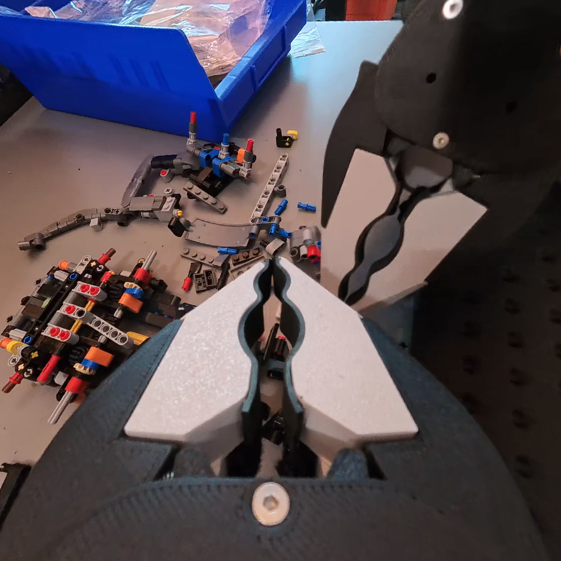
camera-nearest of the spot at pixel (340,189) and the spot at pixel (331,312): The spot at pixel (331,312)
further back: the spot at pixel (294,133) or the spot at pixel (549,272): The spot at pixel (294,133)
the spot at pixel (537,202) distance from lens: 123mm
camera-to-spot at pixel (353,392) distance: 72mm
estimated depth of the spot at pixel (421,302): 196mm
estimated 3D distance, the spot at pixel (549,272) to the spot at pixel (537,202): 99mm
